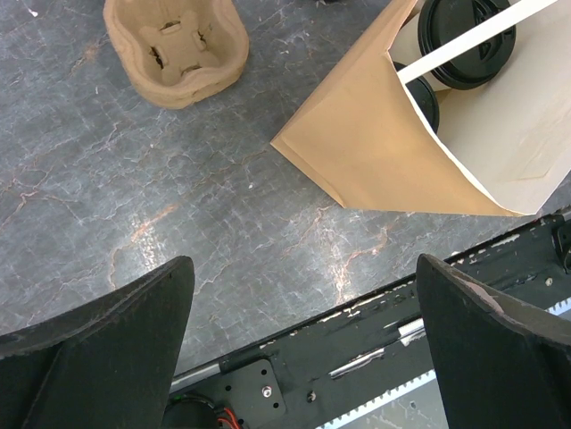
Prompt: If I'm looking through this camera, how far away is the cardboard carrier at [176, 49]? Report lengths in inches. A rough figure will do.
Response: In this image, the depth of the cardboard carrier at [176, 49] is roughly 14 in.

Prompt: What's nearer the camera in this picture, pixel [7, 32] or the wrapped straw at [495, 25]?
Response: Depth-wise, of pixel [7, 32] and the wrapped straw at [495, 25], the nearer is the wrapped straw at [495, 25].

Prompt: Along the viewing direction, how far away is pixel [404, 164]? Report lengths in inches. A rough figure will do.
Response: The camera sees pixel [404, 164] at a depth of 9 in.

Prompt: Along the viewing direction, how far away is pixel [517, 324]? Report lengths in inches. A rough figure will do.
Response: The range from the camera to pixel [517, 324] is 3 in.

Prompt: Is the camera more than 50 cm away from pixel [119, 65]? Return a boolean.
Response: False

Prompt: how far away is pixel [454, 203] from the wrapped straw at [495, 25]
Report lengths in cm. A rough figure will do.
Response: Measured point to point, the wrapped straw at [495, 25] and pixel [454, 203] are 14 cm apart.

